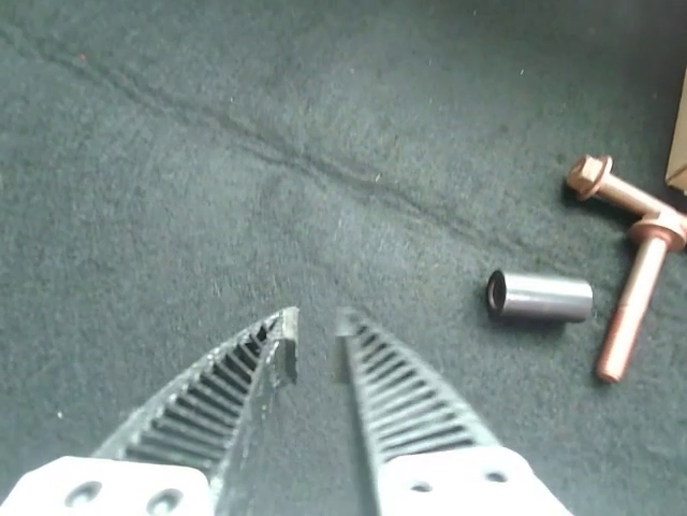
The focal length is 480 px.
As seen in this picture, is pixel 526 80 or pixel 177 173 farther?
pixel 526 80

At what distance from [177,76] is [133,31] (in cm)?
3.3

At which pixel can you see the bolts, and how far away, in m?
(633,312), 0.182 m

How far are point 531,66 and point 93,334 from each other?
0.745ft

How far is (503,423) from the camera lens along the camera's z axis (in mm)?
170

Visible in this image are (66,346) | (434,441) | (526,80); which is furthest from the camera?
(526,80)

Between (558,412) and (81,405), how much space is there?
0.16m

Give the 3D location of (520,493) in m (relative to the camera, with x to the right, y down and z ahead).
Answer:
(0.026, 0.035, 0.071)

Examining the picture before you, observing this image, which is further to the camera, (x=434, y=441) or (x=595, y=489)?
(x=595, y=489)

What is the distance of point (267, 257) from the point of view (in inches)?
7.23

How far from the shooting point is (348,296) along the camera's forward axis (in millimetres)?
181

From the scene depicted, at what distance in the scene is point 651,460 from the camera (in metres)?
0.17

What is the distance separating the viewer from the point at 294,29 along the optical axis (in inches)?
9.10

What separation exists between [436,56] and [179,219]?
144 mm

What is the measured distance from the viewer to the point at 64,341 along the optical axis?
0.16 meters

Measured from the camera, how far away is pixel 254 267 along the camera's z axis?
181 mm

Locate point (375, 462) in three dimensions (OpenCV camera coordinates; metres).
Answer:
(0.005, 0.033, 0.078)

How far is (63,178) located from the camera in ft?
0.61
